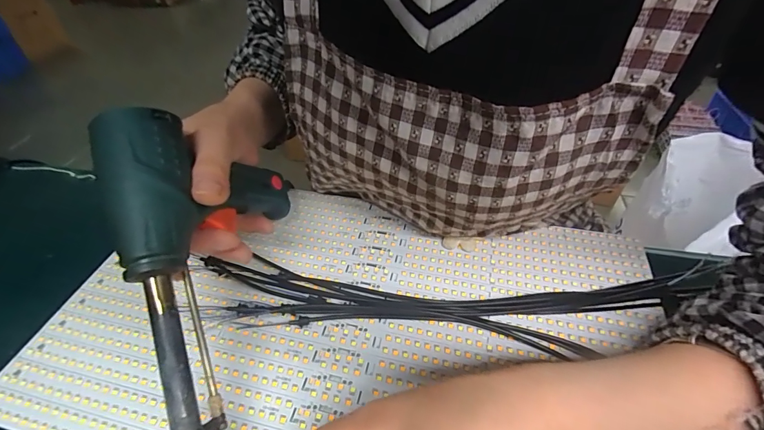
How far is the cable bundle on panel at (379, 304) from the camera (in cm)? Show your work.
Endpoints: (200, 261), (722, 268)
Actual size ~ 37.0 cm
Size in the image = sqrt((722 - 200)**2 + (268 - 261)**2) = 522 px
Focal length ~ 370 px
Depth = focal length * actual size / size in the image = 370 * 37.0 / 522 = 26.2 cm
